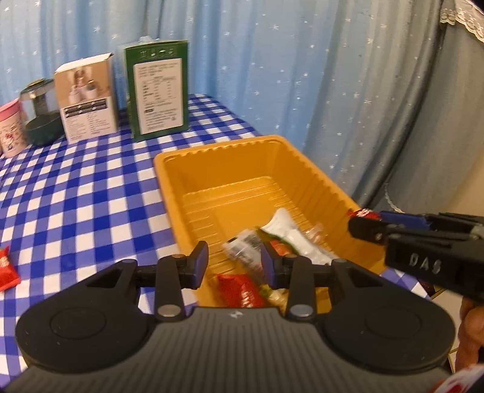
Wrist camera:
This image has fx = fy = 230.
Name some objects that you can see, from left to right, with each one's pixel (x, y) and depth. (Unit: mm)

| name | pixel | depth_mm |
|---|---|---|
| brown and white box | [86, 95] | 381 |
| green box | [156, 71] | 365 |
| yellow plastic basket | [211, 193] | 340 |
| red snack packet | [236, 290] | 195 |
| clear plastic packet | [245, 247] | 247 |
| clear plastic packet | [317, 233] | 273 |
| blue curtain | [342, 80] | 760 |

